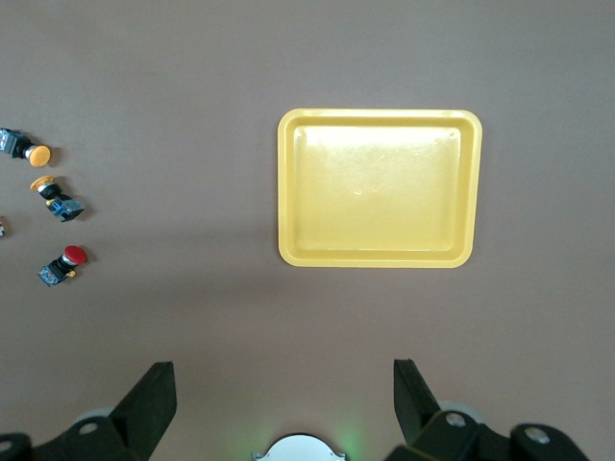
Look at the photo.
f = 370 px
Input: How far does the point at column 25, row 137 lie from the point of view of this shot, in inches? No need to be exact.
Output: 24 inches.
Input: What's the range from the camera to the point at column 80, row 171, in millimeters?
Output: 648 millimeters.
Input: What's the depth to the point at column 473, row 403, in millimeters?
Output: 713 millimeters.
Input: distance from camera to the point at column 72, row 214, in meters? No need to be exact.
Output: 0.64 meters.
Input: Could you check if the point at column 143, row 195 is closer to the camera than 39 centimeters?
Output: Nope.
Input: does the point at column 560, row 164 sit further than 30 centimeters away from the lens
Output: Yep.
